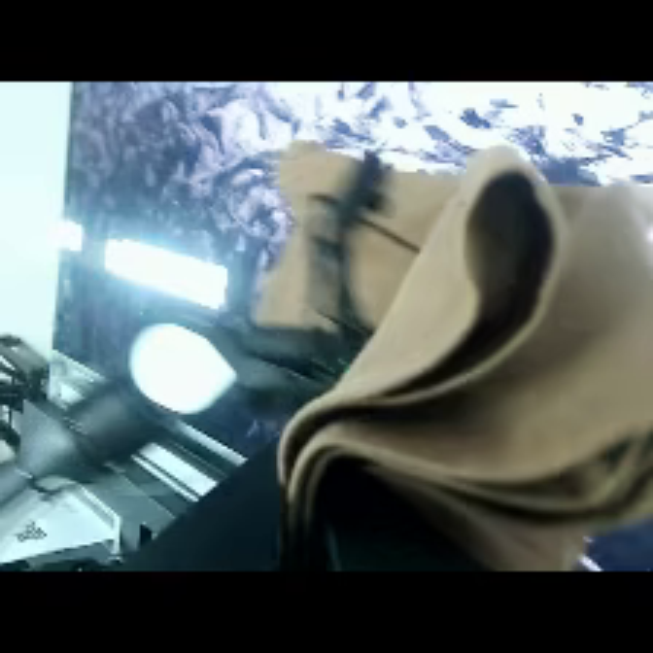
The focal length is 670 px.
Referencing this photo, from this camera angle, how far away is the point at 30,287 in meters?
1.044

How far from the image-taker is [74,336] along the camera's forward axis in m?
1.010

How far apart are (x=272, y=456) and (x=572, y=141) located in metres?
0.389

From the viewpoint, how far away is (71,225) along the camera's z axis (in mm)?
1010

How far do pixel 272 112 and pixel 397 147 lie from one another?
16.8 cm

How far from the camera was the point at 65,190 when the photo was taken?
102.3 cm

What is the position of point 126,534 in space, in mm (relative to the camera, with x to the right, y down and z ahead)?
(-201, 218, 846)

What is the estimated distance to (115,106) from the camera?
2.947 ft

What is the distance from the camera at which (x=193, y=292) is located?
0.770 metres

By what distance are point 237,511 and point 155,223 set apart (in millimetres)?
754

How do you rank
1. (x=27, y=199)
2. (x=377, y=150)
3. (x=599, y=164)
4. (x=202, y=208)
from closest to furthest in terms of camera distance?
(x=599, y=164)
(x=377, y=150)
(x=202, y=208)
(x=27, y=199)

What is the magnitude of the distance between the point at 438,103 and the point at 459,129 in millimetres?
30

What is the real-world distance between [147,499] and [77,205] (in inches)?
18.07

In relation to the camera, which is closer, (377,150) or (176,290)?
(377,150)

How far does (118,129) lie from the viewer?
35.23 inches

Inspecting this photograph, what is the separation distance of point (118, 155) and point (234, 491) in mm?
854

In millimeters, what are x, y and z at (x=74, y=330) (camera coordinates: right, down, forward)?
(-319, -48, 1010)

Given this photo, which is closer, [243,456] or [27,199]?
[243,456]

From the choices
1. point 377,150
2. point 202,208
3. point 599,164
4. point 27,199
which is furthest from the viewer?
point 27,199

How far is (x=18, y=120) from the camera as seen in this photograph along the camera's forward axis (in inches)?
38.53

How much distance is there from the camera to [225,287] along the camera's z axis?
0.725m

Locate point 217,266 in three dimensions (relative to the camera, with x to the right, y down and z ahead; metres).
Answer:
(-0.075, -0.105, 0.736)
